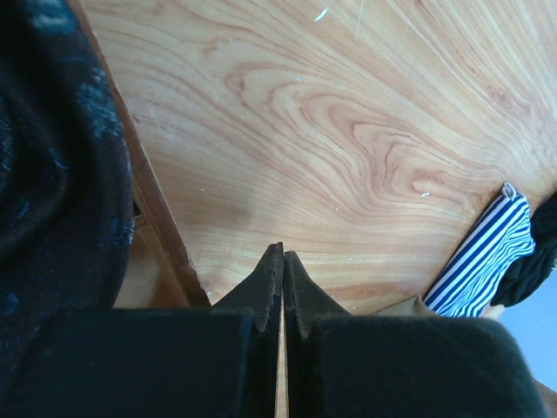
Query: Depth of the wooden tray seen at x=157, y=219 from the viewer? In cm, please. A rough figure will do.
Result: ~13 cm.
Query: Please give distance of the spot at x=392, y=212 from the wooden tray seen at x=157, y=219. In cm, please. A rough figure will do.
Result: ~16 cm.
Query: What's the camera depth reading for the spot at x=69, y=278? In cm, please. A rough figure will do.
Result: ~11 cm.
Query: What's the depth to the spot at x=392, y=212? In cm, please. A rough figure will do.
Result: ~24 cm.
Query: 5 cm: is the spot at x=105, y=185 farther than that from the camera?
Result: Yes.
